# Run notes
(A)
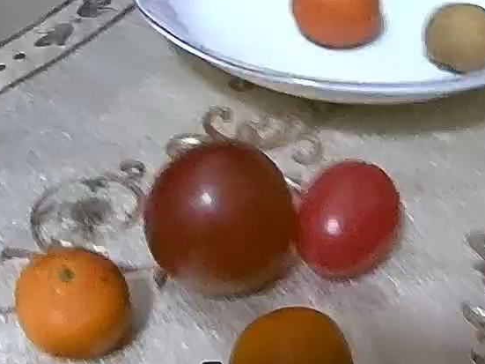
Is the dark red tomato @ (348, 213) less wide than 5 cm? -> yep
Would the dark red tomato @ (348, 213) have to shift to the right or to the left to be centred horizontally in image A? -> left
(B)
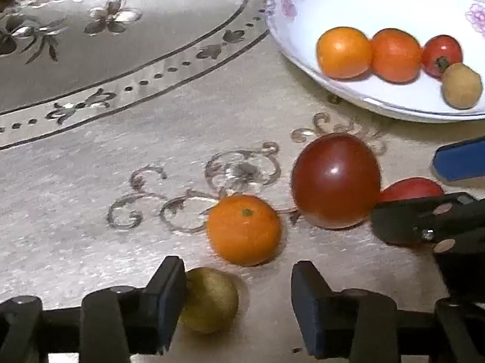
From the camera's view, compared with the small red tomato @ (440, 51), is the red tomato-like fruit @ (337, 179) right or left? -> left
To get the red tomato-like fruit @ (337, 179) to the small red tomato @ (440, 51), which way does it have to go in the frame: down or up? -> up
